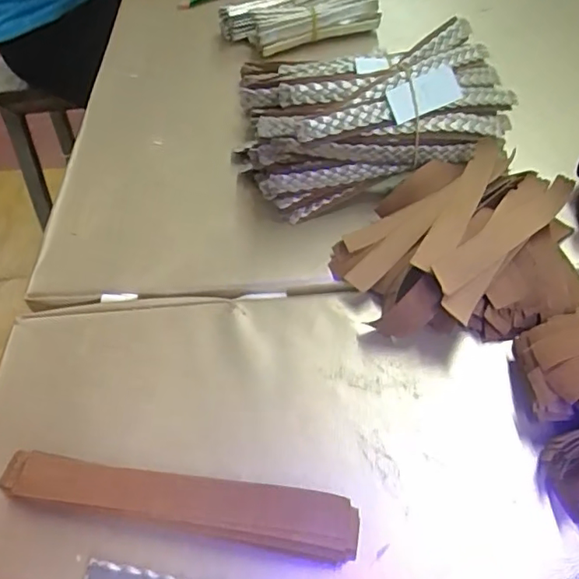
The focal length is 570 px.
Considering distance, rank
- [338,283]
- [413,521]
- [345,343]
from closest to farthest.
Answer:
[413,521] → [345,343] → [338,283]

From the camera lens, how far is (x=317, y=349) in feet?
1.101

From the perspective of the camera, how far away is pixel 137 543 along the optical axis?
0.274 metres

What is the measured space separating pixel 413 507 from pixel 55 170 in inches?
48.13

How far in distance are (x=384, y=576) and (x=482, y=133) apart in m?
0.283

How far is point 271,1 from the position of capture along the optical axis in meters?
0.531

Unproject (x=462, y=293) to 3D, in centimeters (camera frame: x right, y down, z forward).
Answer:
(9.6, 0.2, 31.6)

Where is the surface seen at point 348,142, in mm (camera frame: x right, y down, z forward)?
(38, -97, 374)

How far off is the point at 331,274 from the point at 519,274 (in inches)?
4.54

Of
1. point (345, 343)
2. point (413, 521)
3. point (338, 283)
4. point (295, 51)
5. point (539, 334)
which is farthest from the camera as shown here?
point (295, 51)

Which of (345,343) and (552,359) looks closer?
(552,359)

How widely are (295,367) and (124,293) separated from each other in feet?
0.415

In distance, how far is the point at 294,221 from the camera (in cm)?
40.5

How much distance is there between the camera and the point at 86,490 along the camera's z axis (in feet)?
0.912

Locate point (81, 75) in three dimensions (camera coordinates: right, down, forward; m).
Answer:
(-0.285, -0.292, 0.781)

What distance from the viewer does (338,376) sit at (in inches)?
12.66

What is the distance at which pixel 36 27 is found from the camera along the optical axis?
2.402 feet

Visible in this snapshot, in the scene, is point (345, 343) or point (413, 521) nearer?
point (413, 521)

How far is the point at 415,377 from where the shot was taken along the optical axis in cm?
31.9

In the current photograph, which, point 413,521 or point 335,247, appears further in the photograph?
point 335,247

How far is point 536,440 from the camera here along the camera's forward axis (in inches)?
11.48

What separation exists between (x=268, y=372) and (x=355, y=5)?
36.3 cm

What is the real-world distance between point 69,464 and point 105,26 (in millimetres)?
585
